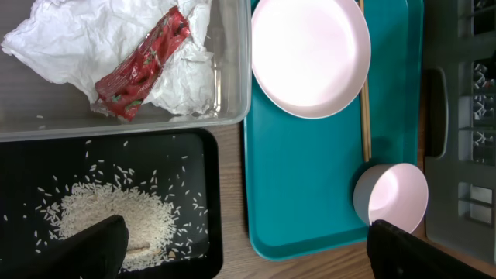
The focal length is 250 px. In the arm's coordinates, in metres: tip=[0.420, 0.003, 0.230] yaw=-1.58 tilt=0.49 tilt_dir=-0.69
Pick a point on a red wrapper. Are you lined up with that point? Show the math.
Red wrapper: pixel (122, 88)
Where the gripper would land: (188, 152)
Offset right in the image ≈ -0.067 m
Offset up in the image ≈ 0.070 m
Image right, in the arm's axes = (cos(yaw), sin(yaw)) = (cos(-1.58), sin(-1.58)) = (-0.009, -1.000)
Image up, in the arm's axes = (-sin(yaw), cos(yaw)) = (1.000, -0.009)
Move = offset right × image right + offset up × image up = -0.067 × (-0.009, -1.000) + 0.070 × (1.000, -0.009) = (0.071, 0.066) m
New position = tip + move = (0.420, 0.003) + (0.071, 0.066) = (0.491, 0.069) m
Distance to move = √(0.071² + 0.066²) = 0.097 m
Lined up (within 0.02 m)? 0.097 ≥ 0.02, so no
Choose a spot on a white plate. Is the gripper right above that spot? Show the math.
White plate: pixel (311, 45)
Where the gripper would land: (188, 152)
Offset right in the image ≈ 0.171 m
Offset up in the image ≈ 0.148 m
Image right, in the arm's axes = (cos(yaw), sin(yaw)) = (cos(-1.58), sin(-1.58)) = (-0.009, -1.000)
Image up, in the arm's axes = (-sin(yaw), cos(yaw)) = (1.000, -0.009)
Move = offset right × image right + offset up × image up = 0.171 × (-0.009, -1.000) + 0.148 × (1.000, -0.009) = (0.146, -0.172) m
New position = tip + move = (0.420, 0.003) + (0.146, -0.172) = (0.566, -0.169) m
Distance to move = √(0.146² + (-0.172)²) = 0.226 m
Lined up (within 0.02 m)? 0.226 ≥ 0.02, so no
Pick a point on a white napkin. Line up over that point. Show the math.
White napkin: pixel (78, 36)
Where the gripper would land: (188, 152)
Offset right in the image ≈ -0.111 m
Offset up in the image ≈ 0.126 m
Image right, in the arm's axes = (cos(yaw), sin(yaw)) = (cos(-1.58), sin(-1.58)) = (-0.009, -1.000)
Image up, in the arm's axes = (-sin(yaw), cos(yaw)) = (1.000, -0.009)
Move = offset right × image right + offset up × image up = -0.111 × (-0.009, -1.000) + 0.126 × (1.000, -0.009) = (0.127, 0.110) m
New position = tip + move = (0.420, 0.003) + (0.127, 0.110) = (0.547, 0.113) m
Distance to move = √(0.127² + 0.110²) = 0.168 m
Already lined up (within 0.02 m)? 0.168 ≥ 0.02, so no
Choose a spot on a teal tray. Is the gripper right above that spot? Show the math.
Teal tray: pixel (305, 167)
Where the gripper would land: (188, 152)
Offset right in the image ≈ 0.169 m
Offset up in the image ≈ -0.027 m
Image right, in the arm's axes = (cos(yaw), sin(yaw)) = (cos(-1.58), sin(-1.58)) = (-0.009, -1.000)
Image up, in the arm's axes = (-sin(yaw), cos(yaw)) = (1.000, -0.009)
Move = offset right × image right + offset up × image up = 0.169 × (-0.009, -1.000) + (-0.027) × (1.000, -0.009) = (-0.029, -0.169) m
New position = tip + move = (0.420, 0.003) + (-0.029, -0.169) = (0.391, -0.166) m
Distance to move = √((-0.029)² + (-0.169)²) = 0.171 m
Lined up (within 0.02 m)? 0.171 ≥ 0.02, so no
